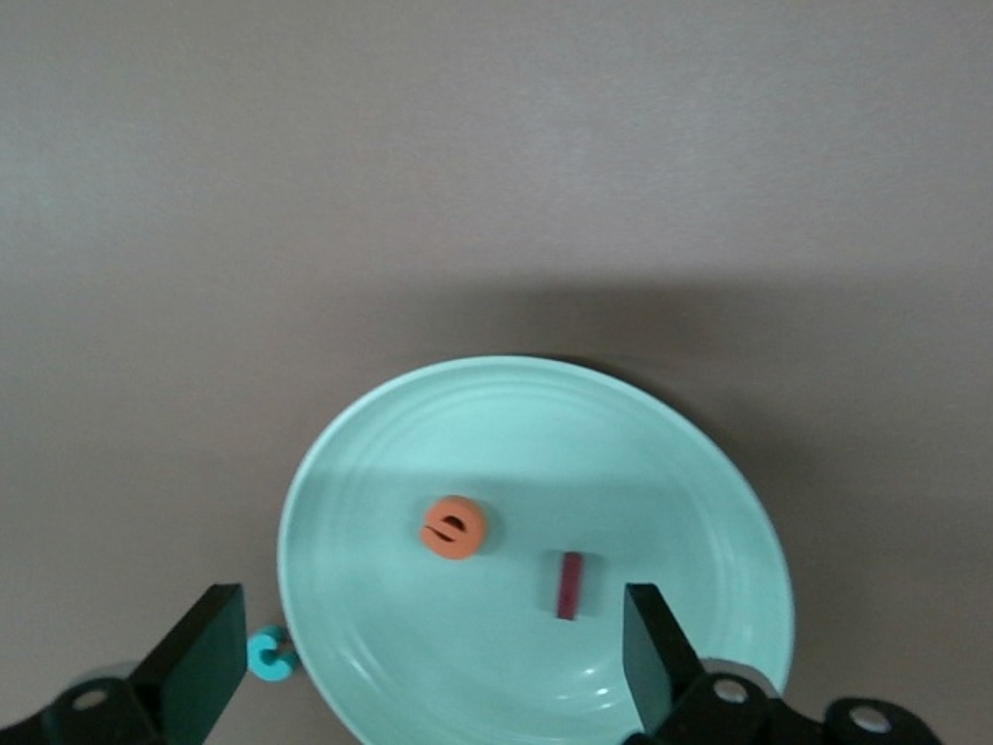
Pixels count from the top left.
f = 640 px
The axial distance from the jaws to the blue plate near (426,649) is 4.3 in.
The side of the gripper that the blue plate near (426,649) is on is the left.
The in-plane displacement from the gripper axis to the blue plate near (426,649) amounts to 0.5 in to the left and 3.0 in down.
